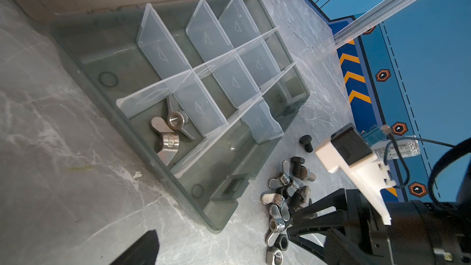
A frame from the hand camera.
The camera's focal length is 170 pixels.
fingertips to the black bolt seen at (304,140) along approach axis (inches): 10.4
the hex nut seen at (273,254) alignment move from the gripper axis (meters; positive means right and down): 0.046, 0.155
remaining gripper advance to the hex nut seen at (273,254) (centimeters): 9.0
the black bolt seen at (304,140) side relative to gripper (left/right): right
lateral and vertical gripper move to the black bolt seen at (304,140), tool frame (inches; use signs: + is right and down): 5.3, 3.0
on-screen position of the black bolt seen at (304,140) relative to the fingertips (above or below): above
